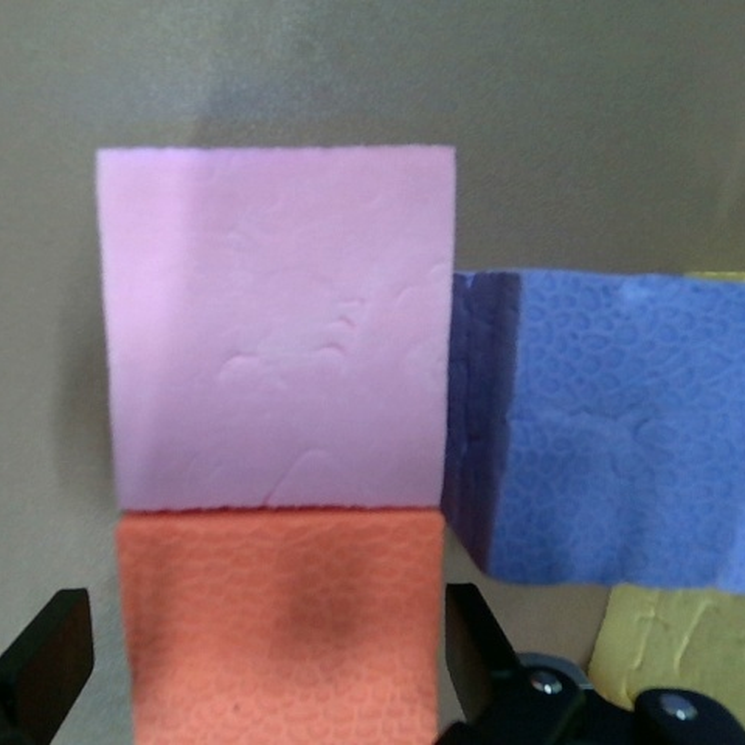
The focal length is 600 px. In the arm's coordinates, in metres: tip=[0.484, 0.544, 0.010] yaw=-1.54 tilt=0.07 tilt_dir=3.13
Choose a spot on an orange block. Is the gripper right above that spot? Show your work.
Orange block: pixel (284, 621)
Spot straight below the gripper: (271, 593)
Offset right in the picture ≈ 0.006 m
Offset up in the picture ≈ 0.025 m (as if seen from straight overhead; perspective puts the point's pixel below the landing spot)
Picture right, in the arm's axes = (cos(yaw), sin(yaw)) = (cos(-1.54), sin(-1.54)) = (0.031, -1.000)
Picture up, in the arm's axes = (-sin(yaw), cos(yaw)) = (1.000, 0.031)
Move = offset right × picture right + offset up × picture up = 0.006 × (0.031, -1.000) + 0.025 × (1.000, 0.031) = (0.025, -0.005) m
Goal = tip + move = (0.484, 0.544) + (0.025, -0.005) = (0.509, 0.539) m
Length of the move = √(0.025² + (-0.005)²) = 0.025 m
Lined up (within 0.02 m)? 0.025 ≥ 0.02, so no
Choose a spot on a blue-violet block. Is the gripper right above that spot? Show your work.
Blue-violet block: pixel (626, 427)
Spot straight below the gripper: (271, 593)
Offset right in the picture ≈ 0.066 m
Offset up in the picture ≈ 0.060 m
Picture right, in the arm's axes = (cos(yaw), sin(yaw)) = (cos(-1.54), sin(-1.54)) = (0.031, -1.000)
Picture up, in the arm's axes = (-sin(yaw), cos(yaw)) = (1.000, 0.031)
Move = offset right × picture right + offset up × picture up = 0.066 × (0.031, -1.000) + 0.060 × (1.000, 0.031) = (0.062, -0.064) m
Goal = tip + move = (0.484, 0.544) + (0.062, -0.064) = (0.546, 0.480) m
Length of the move = √(0.062² + (-0.064)²) = 0.089 m
Lined up (within 0.02 m)? 0.089 ≥ 0.02, so no
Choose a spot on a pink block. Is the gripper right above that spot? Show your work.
Pink block: pixel (277, 326)
Spot straight below the gripper: (271, 593)
Offset right in the picture ≈ 0.005 m
Offset up in the picture ≈ 0.078 m
Picture right, in the arm's axes = (cos(yaw), sin(yaw)) = (cos(-1.54), sin(-1.54)) = (0.031, -1.000)
Picture up, in the arm's axes = (-sin(yaw), cos(yaw)) = (1.000, 0.031)
Move = offset right × picture right + offset up × picture up = 0.005 × (0.031, -1.000) + 0.078 × (1.000, 0.031) = (0.078, -0.003) m
Goal = tip + move = (0.484, 0.544) + (0.078, -0.003) = (0.562, 0.541) m
Length of the move = √(0.078² + (-0.003)²) = 0.078 m
Lined up (within 0.02 m)? 0.078 ≥ 0.02, so no
